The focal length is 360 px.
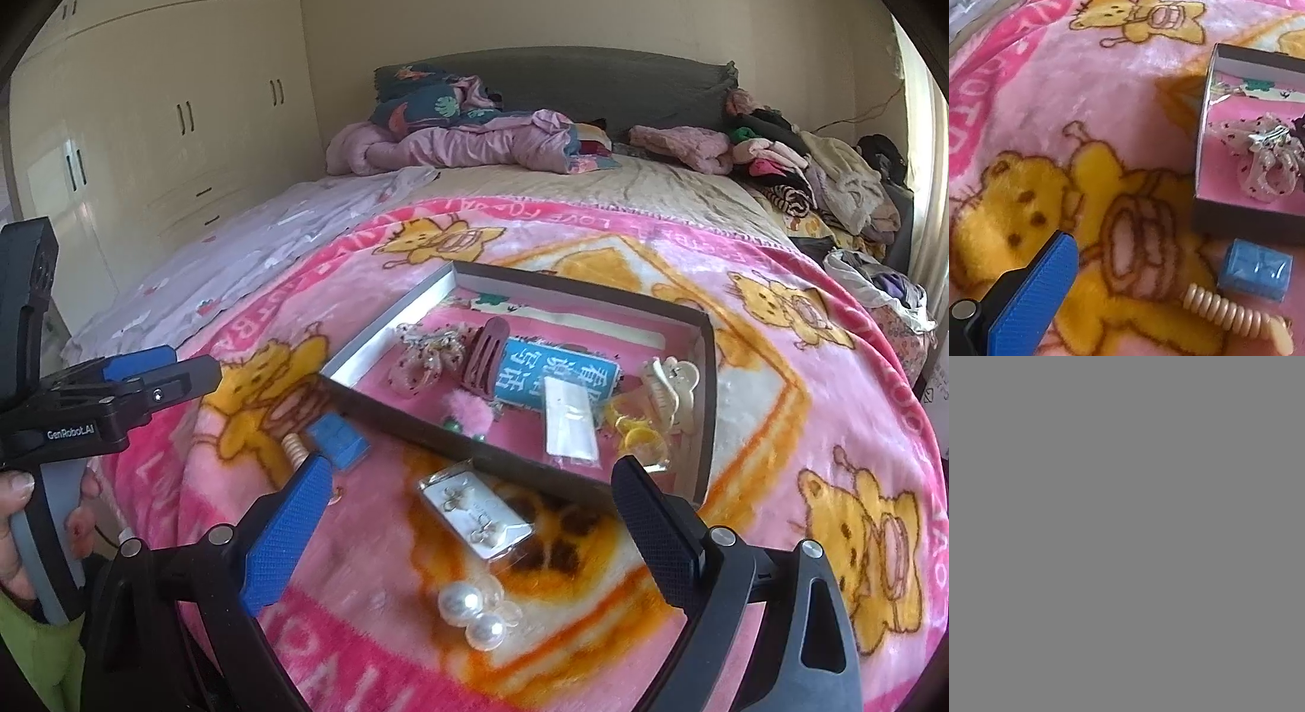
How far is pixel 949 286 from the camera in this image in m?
0.23

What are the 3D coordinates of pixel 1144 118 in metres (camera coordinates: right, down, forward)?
(0.016, -0.057, 0.343)

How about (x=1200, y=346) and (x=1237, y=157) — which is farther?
(x=1237, y=157)

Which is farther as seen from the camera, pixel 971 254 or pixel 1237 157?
pixel 1237 157

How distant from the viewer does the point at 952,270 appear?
232 millimetres

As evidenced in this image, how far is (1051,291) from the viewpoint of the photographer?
103 mm

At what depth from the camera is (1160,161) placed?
1.010ft

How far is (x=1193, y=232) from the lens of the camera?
0.26 metres

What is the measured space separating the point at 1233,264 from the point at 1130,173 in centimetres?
12.0

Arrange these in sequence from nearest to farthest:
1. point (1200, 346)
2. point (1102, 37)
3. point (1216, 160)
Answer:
point (1200, 346)
point (1216, 160)
point (1102, 37)

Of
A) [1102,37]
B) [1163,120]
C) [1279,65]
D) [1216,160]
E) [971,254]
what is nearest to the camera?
[971,254]

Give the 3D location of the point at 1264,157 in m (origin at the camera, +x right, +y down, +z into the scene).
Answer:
(0.107, -0.016, 0.268)

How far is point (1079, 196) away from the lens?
0.28 metres

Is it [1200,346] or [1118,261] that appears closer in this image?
[1200,346]

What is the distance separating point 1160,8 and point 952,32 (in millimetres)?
339

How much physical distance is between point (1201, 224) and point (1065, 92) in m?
0.20

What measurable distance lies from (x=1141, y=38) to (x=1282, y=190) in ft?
0.96

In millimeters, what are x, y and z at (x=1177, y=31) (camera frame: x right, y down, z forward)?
(65, -205, 474)

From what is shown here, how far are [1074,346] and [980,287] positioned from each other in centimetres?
6.8

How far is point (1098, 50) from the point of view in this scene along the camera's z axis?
1.411 ft

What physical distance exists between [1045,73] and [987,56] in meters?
0.10

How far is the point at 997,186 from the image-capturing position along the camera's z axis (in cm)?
29.2

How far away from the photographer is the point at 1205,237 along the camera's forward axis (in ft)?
0.85
